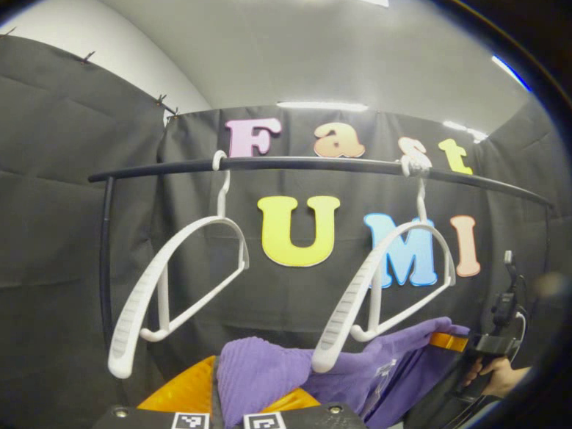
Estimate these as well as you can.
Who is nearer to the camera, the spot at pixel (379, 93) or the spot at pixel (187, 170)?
the spot at pixel (187, 170)

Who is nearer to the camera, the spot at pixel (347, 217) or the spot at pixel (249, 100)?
the spot at pixel (347, 217)

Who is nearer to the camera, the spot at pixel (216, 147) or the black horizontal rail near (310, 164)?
the black horizontal rail near (310, 164)

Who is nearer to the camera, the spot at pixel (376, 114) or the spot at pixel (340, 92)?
the spot at pixel (376, 114)

